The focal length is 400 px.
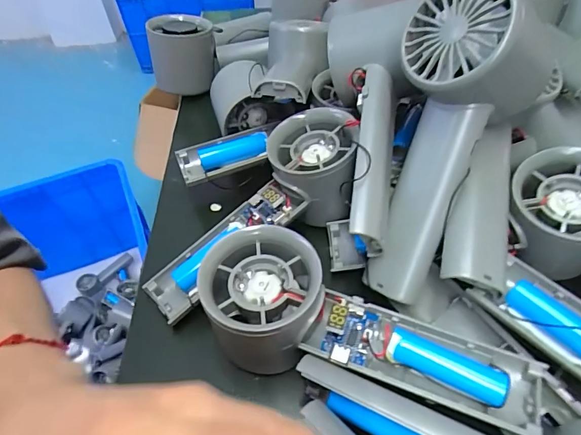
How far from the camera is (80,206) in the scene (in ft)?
3.412

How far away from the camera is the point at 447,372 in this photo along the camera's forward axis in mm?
176

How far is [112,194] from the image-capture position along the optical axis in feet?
3.341

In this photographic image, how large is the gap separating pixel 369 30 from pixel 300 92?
5.5cm

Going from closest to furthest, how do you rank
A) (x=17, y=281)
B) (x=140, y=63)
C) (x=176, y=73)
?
(x=17, y=281)
(x=176, y=73)
(x=140, y=63)

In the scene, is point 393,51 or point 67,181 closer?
point 393,51

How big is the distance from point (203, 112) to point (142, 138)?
0.733 m

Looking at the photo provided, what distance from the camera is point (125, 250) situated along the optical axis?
45.12 inches

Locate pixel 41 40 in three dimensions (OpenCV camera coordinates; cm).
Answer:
(-125.9, -89.9, 203.4)

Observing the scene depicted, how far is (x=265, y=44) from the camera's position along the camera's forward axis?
381 millimetres

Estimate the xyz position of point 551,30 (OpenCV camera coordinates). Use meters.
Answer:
(0.195, -0.140, 0.300)

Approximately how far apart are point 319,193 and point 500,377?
0.130 meters

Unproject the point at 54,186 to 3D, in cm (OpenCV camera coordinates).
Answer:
(-57.9, -7.5, 98.6)

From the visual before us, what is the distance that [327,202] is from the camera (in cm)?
24.7

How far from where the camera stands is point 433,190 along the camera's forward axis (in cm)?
20.3

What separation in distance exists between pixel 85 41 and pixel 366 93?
7.365ft

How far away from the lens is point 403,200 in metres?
0.214

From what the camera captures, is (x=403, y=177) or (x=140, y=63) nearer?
(x=403, y=177)

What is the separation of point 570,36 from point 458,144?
0.634 feet

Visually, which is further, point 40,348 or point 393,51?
point 393,51

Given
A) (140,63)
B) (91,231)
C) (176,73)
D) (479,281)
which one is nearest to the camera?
(479,281)

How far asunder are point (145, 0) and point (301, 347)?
171.5cm

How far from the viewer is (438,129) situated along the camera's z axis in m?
0.206
